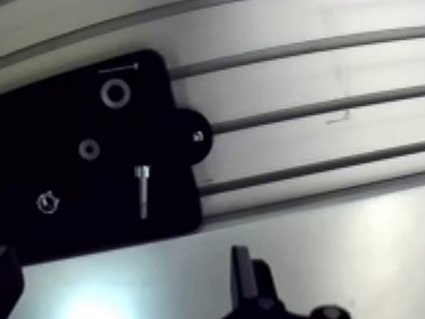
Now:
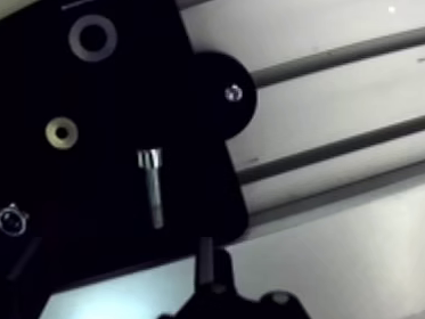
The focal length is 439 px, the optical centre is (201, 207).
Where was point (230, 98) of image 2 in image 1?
[195, 139]
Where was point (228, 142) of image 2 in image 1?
[193, 167]
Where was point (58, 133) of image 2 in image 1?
[87, 149]
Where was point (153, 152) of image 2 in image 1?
[145, 167]
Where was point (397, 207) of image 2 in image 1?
[307, 221]
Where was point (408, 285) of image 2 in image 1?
[319, 282]
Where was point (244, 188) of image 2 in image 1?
[202, 199]
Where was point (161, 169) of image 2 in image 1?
[149, 179]
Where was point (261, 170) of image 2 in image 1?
[214, 187]
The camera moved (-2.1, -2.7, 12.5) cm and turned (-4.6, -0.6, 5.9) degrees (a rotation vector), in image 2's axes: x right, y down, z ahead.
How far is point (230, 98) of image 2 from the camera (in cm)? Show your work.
Match in image 1: (195, 139)
Lens distortion: small
Without the rotation = (195, 139) rotated by (4.6, 0.6, -5.9) degrees = (191, 103)
Disparity in x = 191 − 230 = -39 px
Pixels from centre = 191 − 201 = -10 px
Depth = (focal length × move right − pixels from centre × move ahead) ÷ disparity = (439 × (-2.1) − (-10) × 12.5) ÷ (-39) = (-921.9 − (-125)) ÷ (-39) = -796.9 ÷ (-39) = 20.4 cm
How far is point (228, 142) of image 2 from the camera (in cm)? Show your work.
Match in image 1: (193, 167)
Lens distortion: small
Without the rotation = (193, 167) rotated by (4.6, 0.6, -5.9) degrees = (192, 132)
Disparity in x = 192 − 228 = -36 px
Pixels from centre = 192 − 201 = -9 px
Depth = (focal length × move right − pixels from centre × move ahead) ÷ disparity = (439 × (-2.1) − (-9) × 12.5) ÷ (-36) = (-921.9 − (-112.5)) ÷ (-36) = -809.4 ÷ (-36) = 22.5 cm
